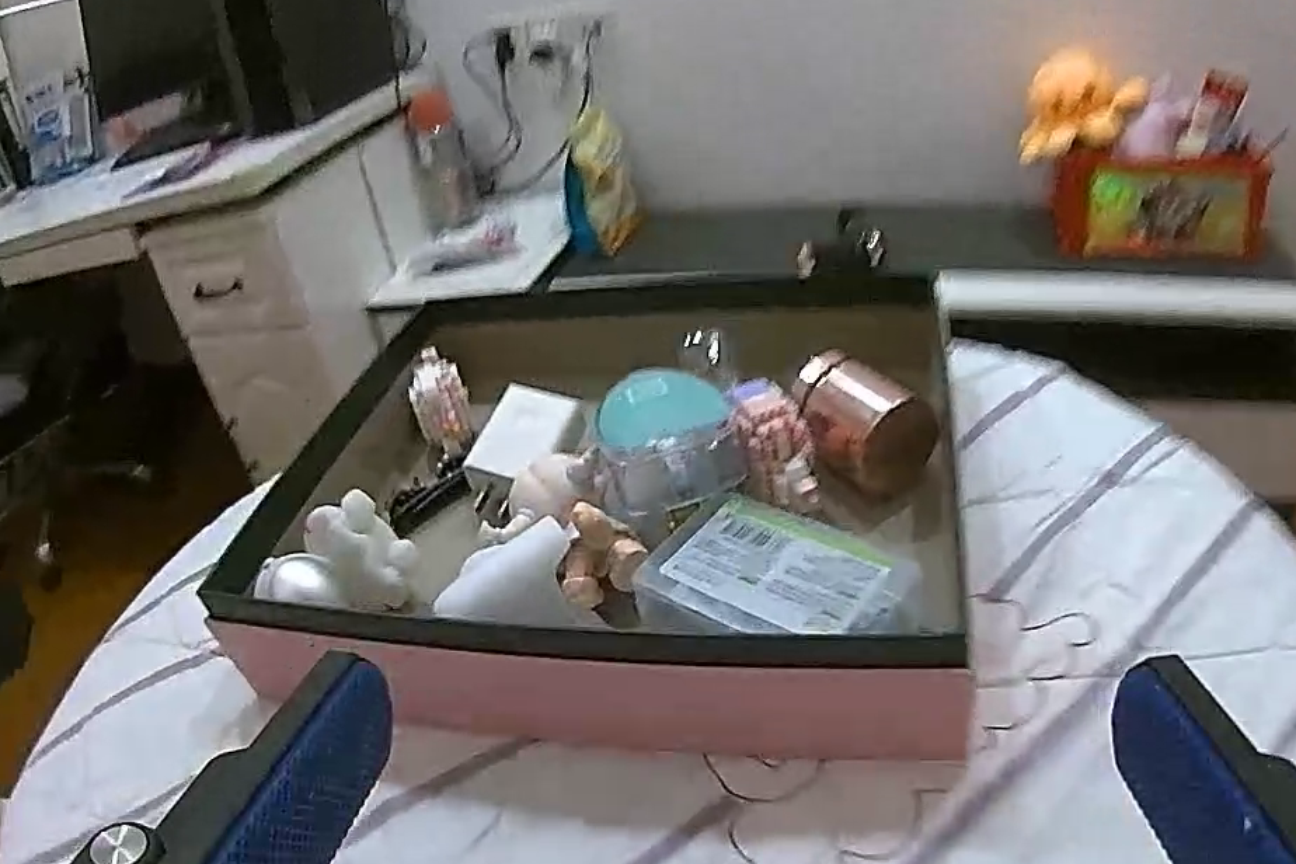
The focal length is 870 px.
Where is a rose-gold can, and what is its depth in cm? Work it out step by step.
Position in the image: (875, 428)
Opposite edges: (796, 378), (923, 468)
Apparent size = √((923 - 796)² + (468 - 378)²) = 156 px
Real size ≈ 6.6 cm
Distance from the camera = focal length · real size / apparent size = 870 · 6.6 / 156 = 36.8 cm
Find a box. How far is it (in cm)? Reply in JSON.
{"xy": [1110, 206], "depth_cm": 117.3}
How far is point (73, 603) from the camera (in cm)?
140.0
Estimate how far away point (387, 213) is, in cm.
137.0
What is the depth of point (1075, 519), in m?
0.34
